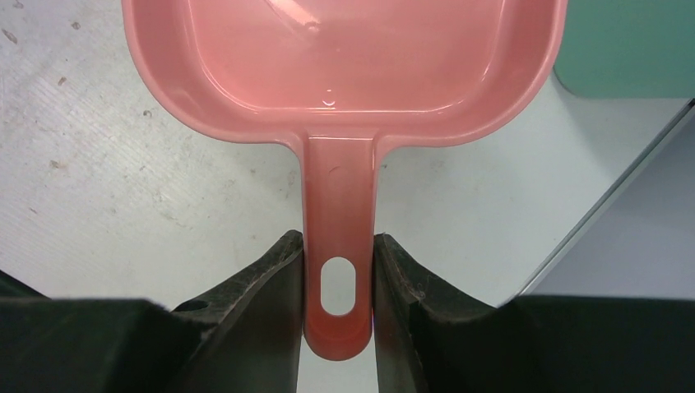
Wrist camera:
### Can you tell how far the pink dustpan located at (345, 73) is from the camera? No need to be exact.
Around 14 centimeters

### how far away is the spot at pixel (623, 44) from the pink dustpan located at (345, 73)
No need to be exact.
Around 27 centimeters

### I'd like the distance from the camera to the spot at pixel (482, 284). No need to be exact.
Around 40 centimeters

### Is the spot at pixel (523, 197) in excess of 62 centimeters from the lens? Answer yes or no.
No

